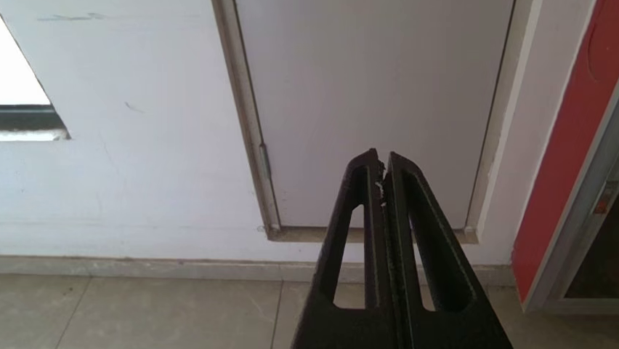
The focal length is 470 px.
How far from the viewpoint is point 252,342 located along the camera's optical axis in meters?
1.29

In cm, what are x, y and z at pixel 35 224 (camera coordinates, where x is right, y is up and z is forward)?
(-76.7, -14.0, 138.1)

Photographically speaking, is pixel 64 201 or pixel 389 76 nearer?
pixel 389 76

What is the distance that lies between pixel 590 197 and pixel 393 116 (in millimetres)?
415

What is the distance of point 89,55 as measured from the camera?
96.2cm

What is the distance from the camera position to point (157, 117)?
1052 millimetres

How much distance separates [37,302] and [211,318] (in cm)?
54.6

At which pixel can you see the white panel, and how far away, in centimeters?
(375,52), 91.7 centimeters

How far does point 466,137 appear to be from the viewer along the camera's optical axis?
1035mm

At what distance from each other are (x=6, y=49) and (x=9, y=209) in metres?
0.49

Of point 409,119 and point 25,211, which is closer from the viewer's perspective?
point 409,119

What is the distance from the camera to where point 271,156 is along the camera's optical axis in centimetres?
113.4

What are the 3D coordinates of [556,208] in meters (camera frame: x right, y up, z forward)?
(0.497, -0.067, 0.916)

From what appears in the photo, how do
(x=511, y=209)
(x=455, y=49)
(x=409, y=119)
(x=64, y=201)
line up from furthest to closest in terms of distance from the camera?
(x=64, y=201)
(x=511, y=209)
(x=409, y=119)
(x=455, y=49)

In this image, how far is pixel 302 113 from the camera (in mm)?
1037

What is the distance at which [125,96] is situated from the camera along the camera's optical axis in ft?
3.35

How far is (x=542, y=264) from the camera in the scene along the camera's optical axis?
0.99 meters

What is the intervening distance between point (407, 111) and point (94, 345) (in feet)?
3.48
